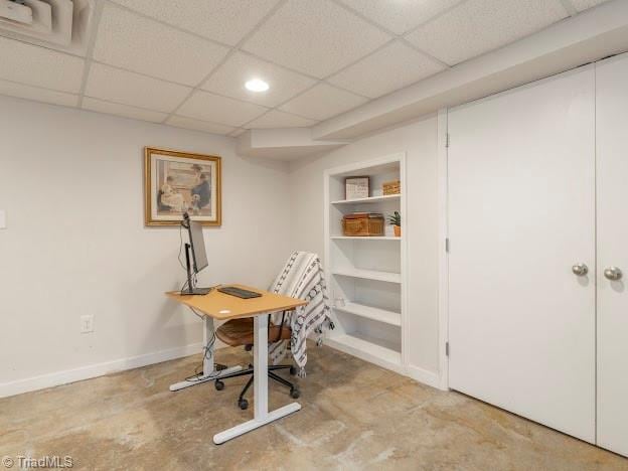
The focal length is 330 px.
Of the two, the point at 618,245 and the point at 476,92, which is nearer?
the point at 618,245

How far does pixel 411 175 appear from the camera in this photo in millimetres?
2748

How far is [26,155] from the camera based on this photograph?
8.41 ft

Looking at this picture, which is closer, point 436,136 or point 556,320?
point 556,320

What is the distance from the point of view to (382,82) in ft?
7.50

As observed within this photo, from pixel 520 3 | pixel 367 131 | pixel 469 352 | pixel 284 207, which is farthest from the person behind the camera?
pixel 284 207

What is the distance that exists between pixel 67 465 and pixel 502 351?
2.60 m

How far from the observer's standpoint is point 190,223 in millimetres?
2580

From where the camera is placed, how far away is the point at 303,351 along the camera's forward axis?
2.47 m

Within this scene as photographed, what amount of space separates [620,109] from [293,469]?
2511 millimetres

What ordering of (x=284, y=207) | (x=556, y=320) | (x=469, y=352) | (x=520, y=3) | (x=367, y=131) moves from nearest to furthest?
(x=520, y=3) < (x=556, y=320) < (x=469, y=352) < (x=367, y=131) < (x=284, y=207)

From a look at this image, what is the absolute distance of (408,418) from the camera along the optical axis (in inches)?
84.5

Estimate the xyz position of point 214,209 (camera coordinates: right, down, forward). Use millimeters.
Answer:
(-1029, -266, 3457)

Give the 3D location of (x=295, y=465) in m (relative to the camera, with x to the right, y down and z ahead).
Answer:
(-0.10, 1.19, 1.73)

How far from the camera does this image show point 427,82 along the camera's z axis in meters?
2.25

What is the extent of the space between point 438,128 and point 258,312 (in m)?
1.87

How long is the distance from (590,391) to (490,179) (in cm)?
135

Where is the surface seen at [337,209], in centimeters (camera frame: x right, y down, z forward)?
(26, -28, 361)

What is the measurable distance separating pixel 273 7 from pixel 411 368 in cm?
265

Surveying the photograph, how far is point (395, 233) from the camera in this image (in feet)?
10.00

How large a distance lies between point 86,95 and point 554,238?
3322 mm

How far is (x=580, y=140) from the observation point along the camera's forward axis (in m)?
1.86

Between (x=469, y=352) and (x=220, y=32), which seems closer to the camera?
(x=220, y=32)
